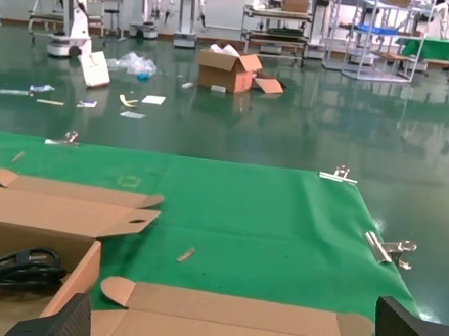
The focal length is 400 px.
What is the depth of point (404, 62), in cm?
638.3
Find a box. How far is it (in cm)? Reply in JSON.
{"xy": [174, 331], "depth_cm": 42.3}
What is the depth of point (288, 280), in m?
0.523
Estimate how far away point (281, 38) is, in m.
6.533
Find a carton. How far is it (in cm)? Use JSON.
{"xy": [229, 70], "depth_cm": 452.5}
